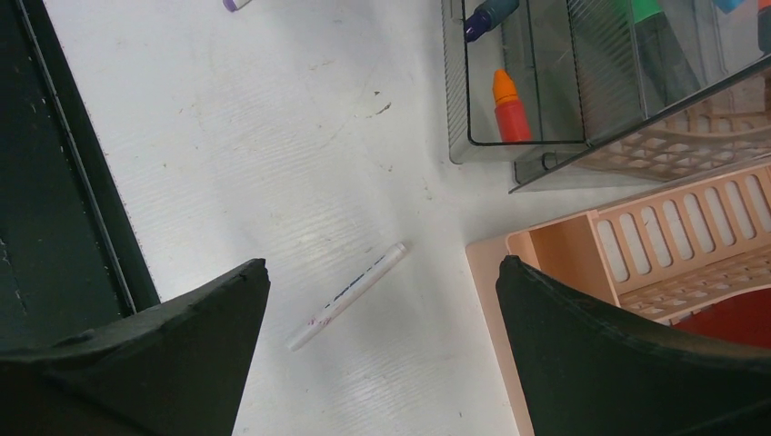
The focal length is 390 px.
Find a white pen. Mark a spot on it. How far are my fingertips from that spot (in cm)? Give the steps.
Where the fingertips would meet: at (382, 268), depth ≈ 14.9 cm
White pen: at (389, 259), depth ≈ 32.8 cm
Ahead = object depth − fingertip depth = 32.8 − 14.9 = 17.9 cm
Right of the fingertips ≈ 0.4 cm
Down from the fingertips ≈ 1.4 cm
Distance = √(ahead² + right² + down²) = √(17.9² + 0.4² + 1.4²) = 18.0 cm
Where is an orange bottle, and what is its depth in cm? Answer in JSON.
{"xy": [509, 108], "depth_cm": 28.4}
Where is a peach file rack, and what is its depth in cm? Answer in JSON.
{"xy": [665, 252], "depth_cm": 36.3}
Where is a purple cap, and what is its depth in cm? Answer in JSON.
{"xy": [477, 24], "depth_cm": 29.2}
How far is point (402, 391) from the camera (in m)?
0.321
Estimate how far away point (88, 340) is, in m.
0.076
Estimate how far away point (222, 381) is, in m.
0.108
